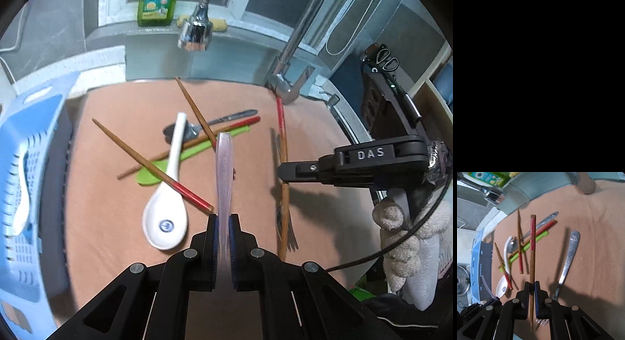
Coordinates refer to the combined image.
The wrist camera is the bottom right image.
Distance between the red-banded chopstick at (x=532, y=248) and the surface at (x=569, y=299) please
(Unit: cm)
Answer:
roughly 9.9cm
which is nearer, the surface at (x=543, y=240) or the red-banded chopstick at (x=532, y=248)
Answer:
the red-banded chopstick at (x=532, y=248)
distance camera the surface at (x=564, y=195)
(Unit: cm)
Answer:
roughly 15.5cm
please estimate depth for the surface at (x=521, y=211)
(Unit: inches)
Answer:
roughly 9.1in
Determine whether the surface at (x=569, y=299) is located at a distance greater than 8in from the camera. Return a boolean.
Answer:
false
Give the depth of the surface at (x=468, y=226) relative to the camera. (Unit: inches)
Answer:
roughly 18.3in
